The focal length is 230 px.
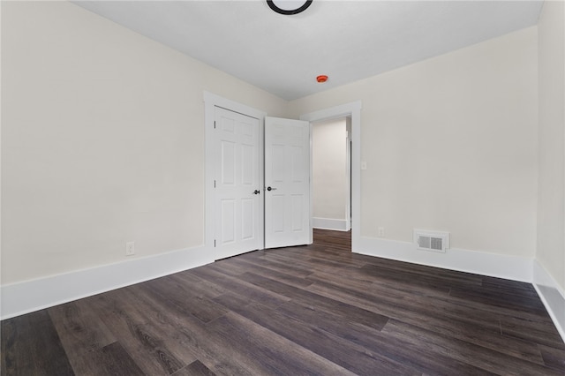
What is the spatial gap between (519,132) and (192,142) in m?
3.55

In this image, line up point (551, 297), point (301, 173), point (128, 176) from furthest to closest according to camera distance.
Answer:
point (301, 173)
point (128, 176)
point (551, 297)

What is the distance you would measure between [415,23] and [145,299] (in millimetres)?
3547

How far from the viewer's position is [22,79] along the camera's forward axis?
5.86 feet

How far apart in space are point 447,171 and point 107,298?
12.2ft

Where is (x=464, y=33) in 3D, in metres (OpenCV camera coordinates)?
(1.88, -1.59, 2.39)

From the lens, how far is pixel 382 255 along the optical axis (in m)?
3.18

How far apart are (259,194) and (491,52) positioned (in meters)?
3.27

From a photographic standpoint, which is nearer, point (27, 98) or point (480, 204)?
point (27, 98)

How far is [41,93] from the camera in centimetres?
187

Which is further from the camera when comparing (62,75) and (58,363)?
(62,75)

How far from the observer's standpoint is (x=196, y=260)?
2.85m

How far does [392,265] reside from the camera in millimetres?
2863

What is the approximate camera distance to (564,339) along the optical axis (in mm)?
1402

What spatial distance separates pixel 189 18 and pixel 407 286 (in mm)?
3283

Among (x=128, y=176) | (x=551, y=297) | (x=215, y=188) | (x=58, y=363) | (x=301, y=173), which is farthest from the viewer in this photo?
(x=301, y=173)

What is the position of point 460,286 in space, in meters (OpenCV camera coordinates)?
(1.70, 0.94, 2.22)

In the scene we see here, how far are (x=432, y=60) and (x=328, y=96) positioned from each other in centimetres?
142

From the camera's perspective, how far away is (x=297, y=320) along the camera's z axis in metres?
1.65

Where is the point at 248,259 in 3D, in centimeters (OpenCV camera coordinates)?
(-46, 97, 313)

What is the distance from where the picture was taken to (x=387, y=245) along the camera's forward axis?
10.3 ft

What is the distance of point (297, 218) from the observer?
12.9 feet

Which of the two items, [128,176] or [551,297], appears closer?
[551,297]
